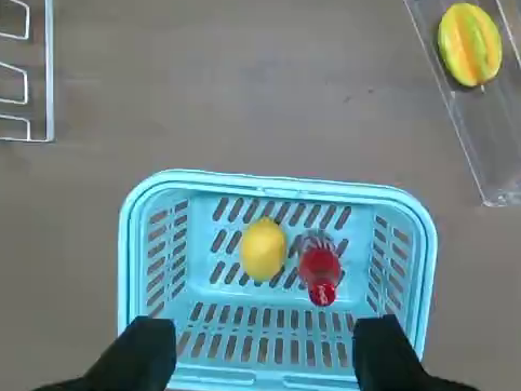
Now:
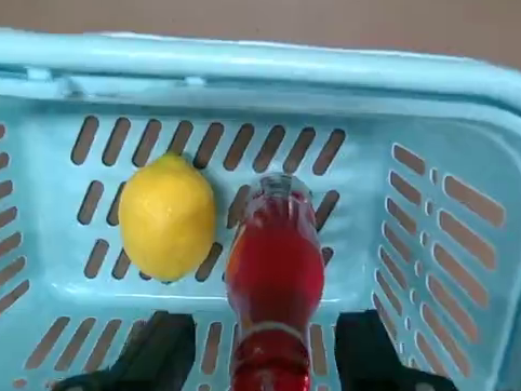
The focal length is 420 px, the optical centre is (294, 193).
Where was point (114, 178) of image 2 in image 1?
[232, 229]
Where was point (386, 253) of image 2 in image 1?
[372, 270]
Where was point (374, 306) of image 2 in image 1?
[367, 301]
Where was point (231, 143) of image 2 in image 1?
[294, 212]
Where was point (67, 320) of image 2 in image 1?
[202, 303]
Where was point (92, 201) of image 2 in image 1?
[219, 240]
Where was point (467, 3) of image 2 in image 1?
[410, 148]
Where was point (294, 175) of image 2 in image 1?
[325, 230]
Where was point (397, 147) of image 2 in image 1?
[376, 216]
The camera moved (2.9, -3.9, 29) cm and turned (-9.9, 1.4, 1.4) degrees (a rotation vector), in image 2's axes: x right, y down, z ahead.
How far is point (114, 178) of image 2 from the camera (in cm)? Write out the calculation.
Match in image 1: (232, 229)
Lens distortion: small
With the camera's turn undone = (232, 229) rotated by (9.9, -1.4, -1.4) degrees = (221, 158)
Shift in x = 221 − 114 = 107 px
Pixels from centre = 221 − 294 = -73 px
Depth = (focal length × move right − pixels from centre × move ahead) ÷ shift = (420 × 2.9 − (-73) × 29) ÷ 107 = (1218 − (-2117)) ÷ 107 = 3335 ÷ 107 = 31.2 cm
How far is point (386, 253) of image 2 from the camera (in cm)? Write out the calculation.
Match in image 1: (372, 270)
Lens distortion: small
With the camera's turn undone = (372, 270) rotated by (9.9, -1.4, -1.4) degrees = (361, 195)
Shift in y = 195 − 253 = -58 px
Pixels from centre = 195 − 193 = 2 px
Depth = (focal length × move down − pixels from centre × move ahead) ÷ shift = (420 × (-3.9) − 2 × 29) ÷ (-58) = (-1638 − 58) ÷ (-58) = -1696 ÷ (-58) = 29.2 cm
